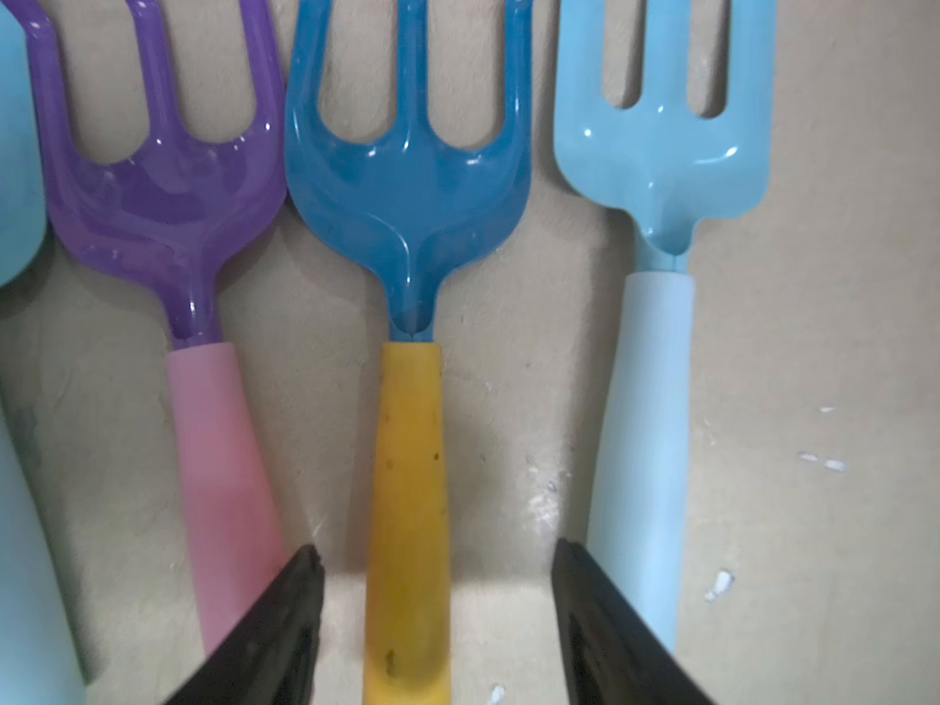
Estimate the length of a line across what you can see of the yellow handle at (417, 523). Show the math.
Real size ≈ 2.0 cm
Opposite edges: (371, 523), (448, 524)
Apparent size = √((448 − 371)² + (524 − 523)²) = 77 px
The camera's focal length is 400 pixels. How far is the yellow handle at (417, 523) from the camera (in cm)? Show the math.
Distance from the camera = focal length × real size ÷ apparent size = 400 × 2.0 ÷ 77 = 10.4 cm
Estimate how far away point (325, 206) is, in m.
0.11
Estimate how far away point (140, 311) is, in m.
0.12
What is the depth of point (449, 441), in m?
0.12
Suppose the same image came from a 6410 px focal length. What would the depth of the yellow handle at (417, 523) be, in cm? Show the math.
Distance from the camera = focal length × real size ÷ apparent size = 6410 × 2.0 ÷ 77 = 166.5 cm
